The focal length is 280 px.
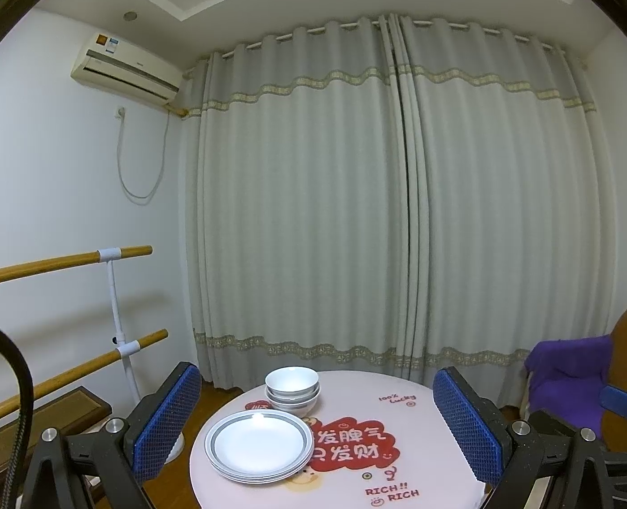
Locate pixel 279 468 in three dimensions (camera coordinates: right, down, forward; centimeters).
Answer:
(-6.3, 38.0, 39.8)

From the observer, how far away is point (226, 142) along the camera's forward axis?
1.645 meters

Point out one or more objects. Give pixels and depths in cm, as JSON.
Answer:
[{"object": "plates", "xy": [259, 446], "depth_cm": 45.6}, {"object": "bowls", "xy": [292, 390], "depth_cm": 57.0}, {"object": "round table", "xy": [427, 476], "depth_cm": 35.8}]

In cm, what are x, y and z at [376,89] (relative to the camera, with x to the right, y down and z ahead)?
(33.5, -90.4, 131.3)

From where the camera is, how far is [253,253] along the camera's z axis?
5.373 ft

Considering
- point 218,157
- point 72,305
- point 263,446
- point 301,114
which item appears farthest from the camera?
point 218,157

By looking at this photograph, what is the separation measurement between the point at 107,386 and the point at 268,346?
1.053m

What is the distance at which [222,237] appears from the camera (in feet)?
5.555

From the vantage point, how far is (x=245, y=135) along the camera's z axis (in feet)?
5.266

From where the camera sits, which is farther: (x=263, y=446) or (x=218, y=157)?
(x=218, y=157)

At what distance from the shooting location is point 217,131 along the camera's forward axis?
5.406 ft

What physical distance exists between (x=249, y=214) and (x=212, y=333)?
2.741 feet

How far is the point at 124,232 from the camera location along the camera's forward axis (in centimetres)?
142.6

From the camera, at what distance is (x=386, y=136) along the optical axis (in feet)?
4.428

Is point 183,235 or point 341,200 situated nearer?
point 341,200

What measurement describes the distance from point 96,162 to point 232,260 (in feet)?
3.484

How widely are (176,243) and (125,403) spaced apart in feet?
3.743

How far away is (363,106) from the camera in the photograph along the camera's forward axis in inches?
53.25
